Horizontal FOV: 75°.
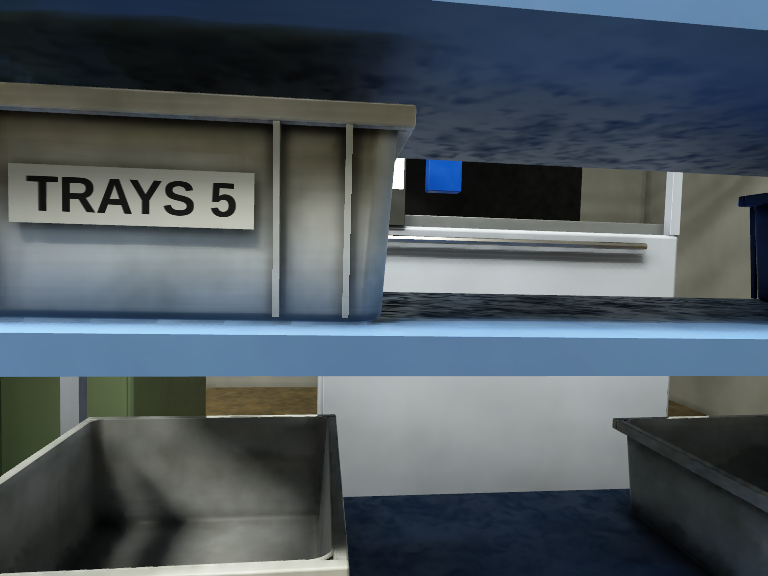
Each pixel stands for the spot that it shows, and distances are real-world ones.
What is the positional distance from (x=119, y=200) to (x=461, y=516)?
0.55m

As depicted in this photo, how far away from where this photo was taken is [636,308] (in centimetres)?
50.3

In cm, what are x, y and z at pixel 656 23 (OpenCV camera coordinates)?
(15.4, -14.9, 28.3)

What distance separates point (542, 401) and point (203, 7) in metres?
1.10

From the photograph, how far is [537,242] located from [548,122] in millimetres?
680

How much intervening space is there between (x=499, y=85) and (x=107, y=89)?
0.27m

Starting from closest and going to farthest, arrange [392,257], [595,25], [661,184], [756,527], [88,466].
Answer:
[595,25], [756,527], [88,466], [392,257], [661,184]

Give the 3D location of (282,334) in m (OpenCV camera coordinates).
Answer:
(-0.054, 0.025, 0.267)

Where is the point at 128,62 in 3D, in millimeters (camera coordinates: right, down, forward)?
(-183, -162, 361)

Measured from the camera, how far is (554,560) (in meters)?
0.55

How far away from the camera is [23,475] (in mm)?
449

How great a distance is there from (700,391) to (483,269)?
2.97m

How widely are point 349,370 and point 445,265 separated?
2.920ft

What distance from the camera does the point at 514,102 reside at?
42.7 cm

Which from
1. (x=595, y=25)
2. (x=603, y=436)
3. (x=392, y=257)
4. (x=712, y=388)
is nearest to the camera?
(x=595, y=25)

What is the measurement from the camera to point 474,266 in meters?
1.15

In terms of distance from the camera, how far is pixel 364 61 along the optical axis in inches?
13.69

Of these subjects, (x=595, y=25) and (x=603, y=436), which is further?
(x=603, y=436)

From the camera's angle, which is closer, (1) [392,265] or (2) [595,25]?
(2) [595,25]

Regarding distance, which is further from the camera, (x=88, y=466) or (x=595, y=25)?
(x=88, y=466)

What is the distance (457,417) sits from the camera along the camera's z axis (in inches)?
45.56

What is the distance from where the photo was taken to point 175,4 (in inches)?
10.86

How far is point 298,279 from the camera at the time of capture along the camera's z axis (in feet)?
1.03
